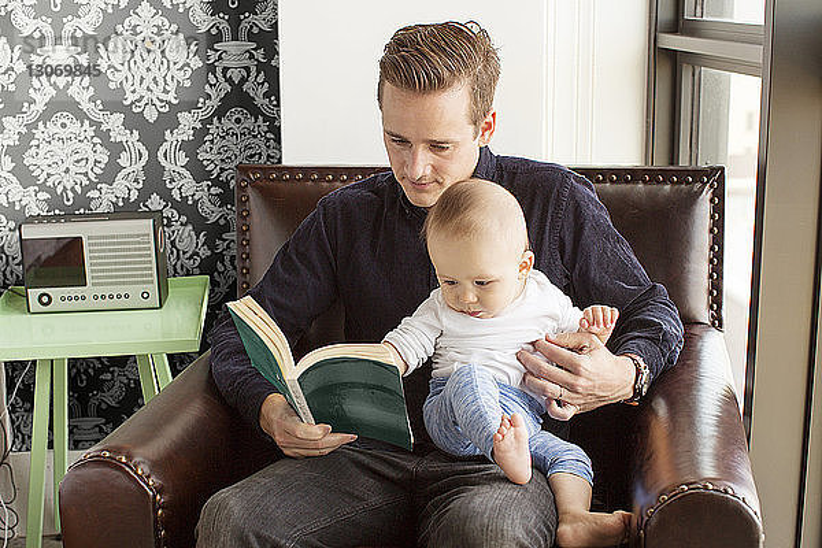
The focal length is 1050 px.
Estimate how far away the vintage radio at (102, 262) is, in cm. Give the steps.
Opposite edges: (21, 260), (166, 261)
Real size ≈ 32.4 cm
Size in the image = √((166 − 21)² + (261 − 260)²) = 145 px
Depth = focal length × real size ÷ size in the image = 1050 × 32.4 ÷ 145 = 234.6 cm
